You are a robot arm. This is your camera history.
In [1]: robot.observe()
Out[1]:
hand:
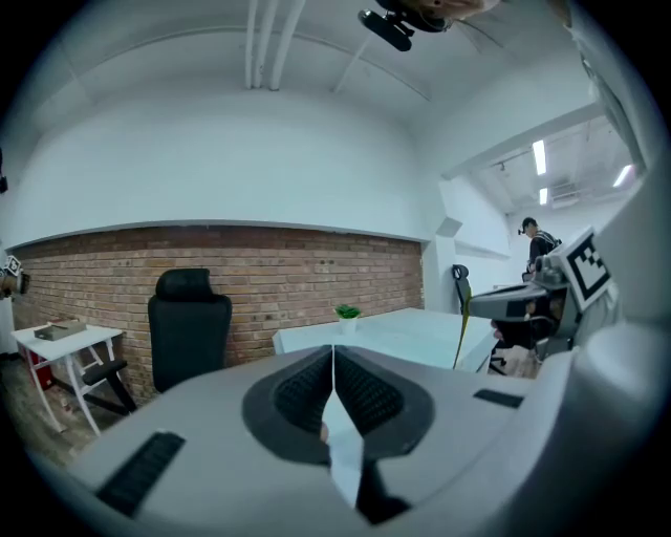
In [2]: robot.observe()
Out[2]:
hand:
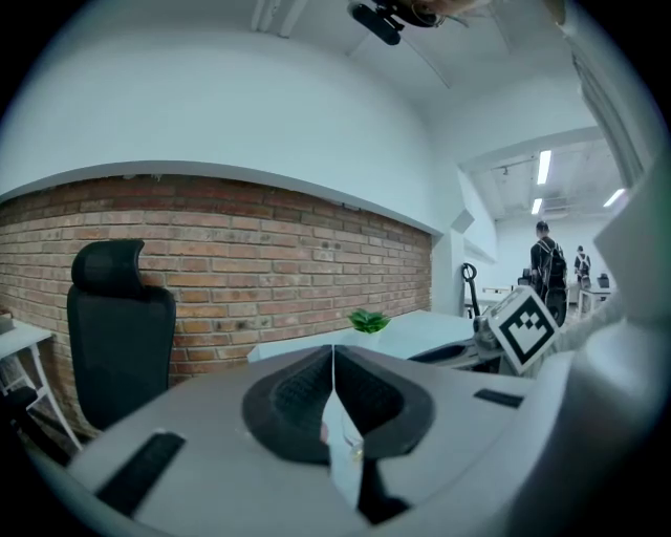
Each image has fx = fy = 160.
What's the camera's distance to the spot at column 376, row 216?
Around 978 mm
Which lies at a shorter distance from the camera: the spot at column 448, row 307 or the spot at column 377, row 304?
The spot at column 377, row 304
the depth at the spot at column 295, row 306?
Around 680 mm
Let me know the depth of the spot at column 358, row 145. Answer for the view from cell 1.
Around 1227 mm
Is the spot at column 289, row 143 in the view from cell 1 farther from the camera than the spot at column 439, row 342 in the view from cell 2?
Yes
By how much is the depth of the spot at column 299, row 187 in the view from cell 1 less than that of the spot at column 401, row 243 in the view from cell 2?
145 mm
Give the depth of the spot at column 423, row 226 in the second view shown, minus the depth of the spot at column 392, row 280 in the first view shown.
-291 mm
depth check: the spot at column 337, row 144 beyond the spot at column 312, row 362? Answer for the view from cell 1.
Yes
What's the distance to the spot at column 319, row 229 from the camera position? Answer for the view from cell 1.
Around 1073 mm
